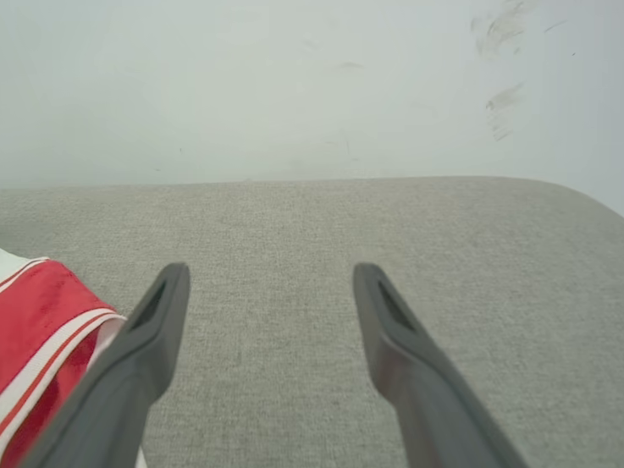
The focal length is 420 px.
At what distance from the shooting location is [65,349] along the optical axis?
183 millimetres

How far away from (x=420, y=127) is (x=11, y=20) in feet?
1.77

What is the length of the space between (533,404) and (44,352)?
9.22 inches

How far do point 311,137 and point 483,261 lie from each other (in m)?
0.35

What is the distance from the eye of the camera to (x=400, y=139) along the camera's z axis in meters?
0.60

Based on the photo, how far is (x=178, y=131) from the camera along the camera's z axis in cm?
56.0

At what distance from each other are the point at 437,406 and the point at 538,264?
26.1 cm

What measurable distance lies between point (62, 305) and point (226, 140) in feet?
1.31

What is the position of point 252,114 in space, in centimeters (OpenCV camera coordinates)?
(-8.0, -16.1, 55.9)

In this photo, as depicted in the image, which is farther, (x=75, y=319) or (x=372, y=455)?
(x=75, y=319)

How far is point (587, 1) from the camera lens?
530mm

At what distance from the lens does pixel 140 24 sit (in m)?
0.49

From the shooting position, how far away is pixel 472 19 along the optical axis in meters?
0.53

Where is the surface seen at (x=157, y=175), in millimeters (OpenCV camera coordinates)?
(-225, -86, 588)

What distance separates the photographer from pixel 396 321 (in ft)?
0.29

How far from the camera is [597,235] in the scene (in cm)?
33.9

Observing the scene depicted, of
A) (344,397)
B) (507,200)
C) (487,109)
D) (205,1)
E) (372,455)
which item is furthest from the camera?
(487,109)

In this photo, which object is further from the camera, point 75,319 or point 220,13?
point 220,13

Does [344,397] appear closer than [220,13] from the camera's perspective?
Yes

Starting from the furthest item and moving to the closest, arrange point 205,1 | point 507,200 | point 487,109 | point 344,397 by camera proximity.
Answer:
1. point 487,109
2. point 205,1
3. point 507,200
4. point 344,397

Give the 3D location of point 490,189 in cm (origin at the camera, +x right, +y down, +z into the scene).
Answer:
(16.6, -4.1, 40.5)

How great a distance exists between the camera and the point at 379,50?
53.5cm

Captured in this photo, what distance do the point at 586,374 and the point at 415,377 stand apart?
0.19m
